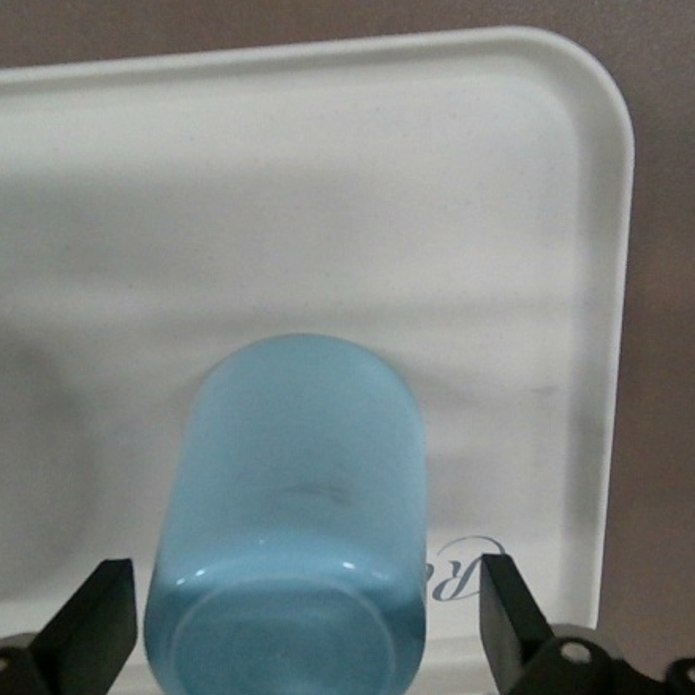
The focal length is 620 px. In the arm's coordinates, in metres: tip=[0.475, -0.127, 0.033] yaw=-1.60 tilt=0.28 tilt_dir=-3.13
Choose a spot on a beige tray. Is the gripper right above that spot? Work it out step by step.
Beige tray: pixel (520, 143)
Going straight down, the gripper lands at: (314, 487)
Gap right in the image ≈ 0.059 m
Gap up in the image ≈ 0.106 m
Image right, in the arm's axes = (cos(yaw), sin(yaw)) = (cos(-1.60), sin(-1.60)) = (-0.029, -1.000)
Image up, in the arm's axes = (-sin(yaw), cos(yaw)) = (1.000, -0.029)
Move = gap right · image right + gap up · image up = 0.059 · (-0.029, -1.000) + 0.106 · (1.000, -0.029) = (0.104, -0.062) m
New position = tip + move = (0.475, -0.127) + (0.104, -0.062) = (0.579, -0.189) m
Distance to move = √(0.104² + (-0.062)²) = 0.121 m
Lined up (within 0.02 m)? 0.121 ≥ 0.02, so no
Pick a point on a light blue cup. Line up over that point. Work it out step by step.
Light blue cup: pixel (288, 523)
Going straight down, the gripper lands at: (314, 487)
Gap right in the image ≈ 0.000 m
Gap up in the image ≈ 0.043 m (as if seen from straight overhead; perspective puts the point's pixel below the landing spot)
Image right, in the arm's axes = (cos(yaw), sin(yaw)) = (cos(-1.60), sin(-1.60)) = (-0.029, -1.000)
Image up, in the arm's axes = (-sin(yaw), cos(yaw)) = (1.000, -0.029)
Move = gap right · image right + gap up · image up = 0.000 · (-0.029, -1.000) + 0.043 · (1.000, -0.029) = (0.043, -0.001) m
New position = tip + move = (0.475, -0.127) + (0.043, -0.001) = (0.518, -0.128) m
Distance to move = √(0.043² + (-0.001)²) = 0.043 m
Already lined up (within 0.02 m)? 0.043 ≥ 0.02, so no
